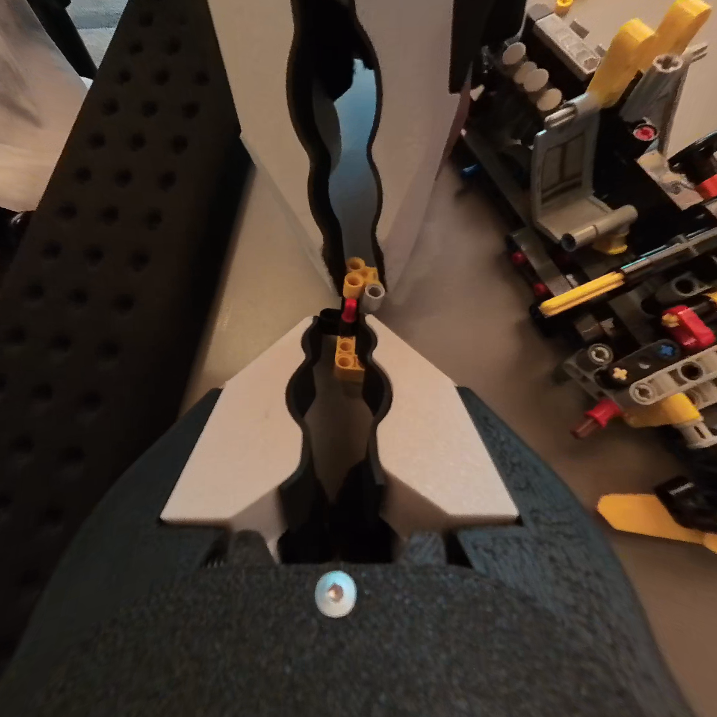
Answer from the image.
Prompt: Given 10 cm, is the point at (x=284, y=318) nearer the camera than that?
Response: No.

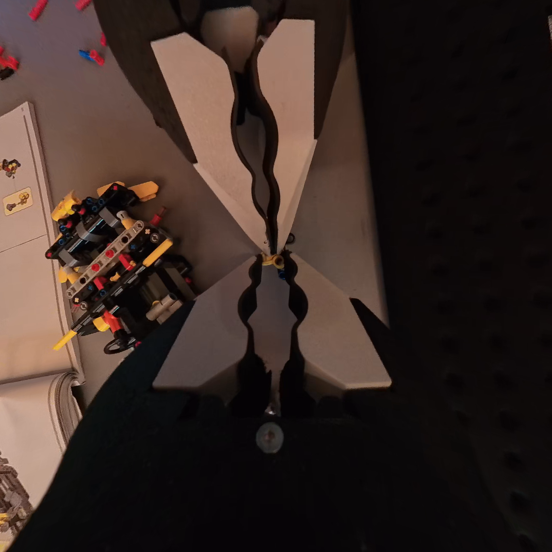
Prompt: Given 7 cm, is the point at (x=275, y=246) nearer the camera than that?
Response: No.

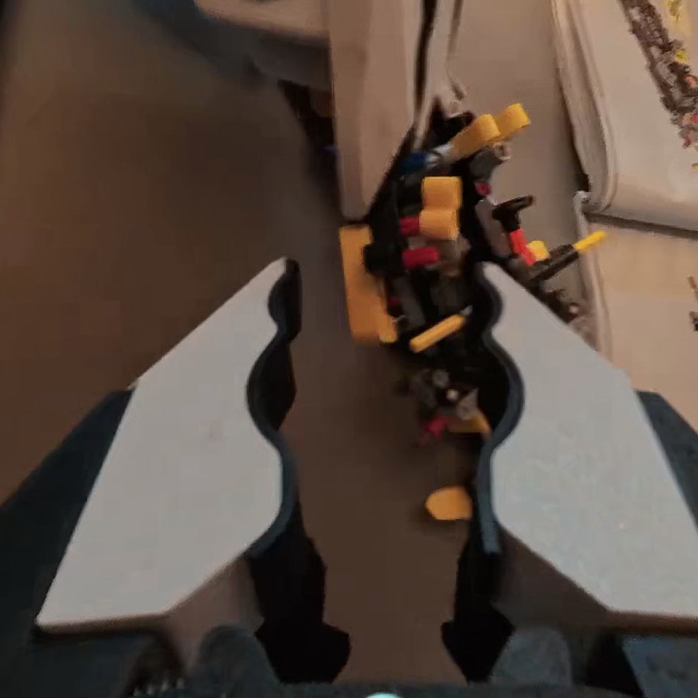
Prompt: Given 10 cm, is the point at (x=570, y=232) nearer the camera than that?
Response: No.

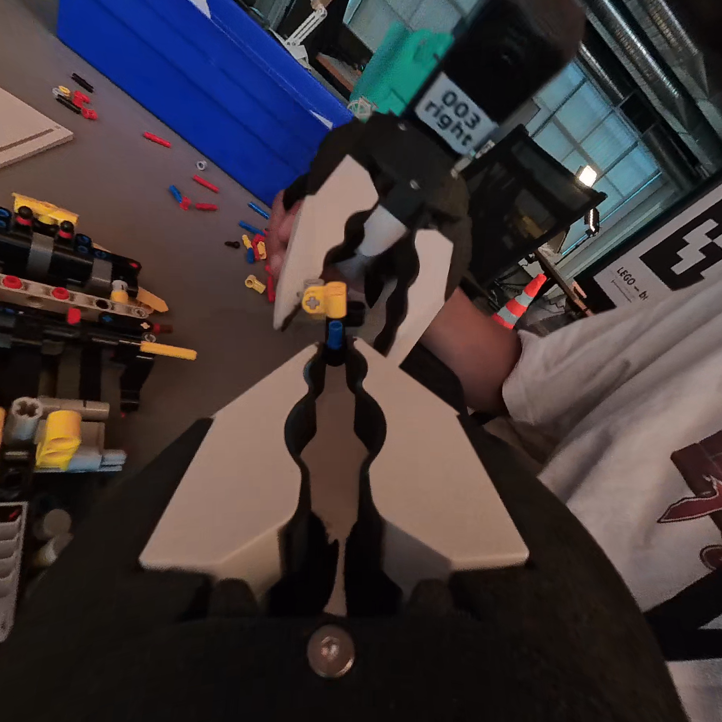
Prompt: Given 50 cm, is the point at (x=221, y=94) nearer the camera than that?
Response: Yes.

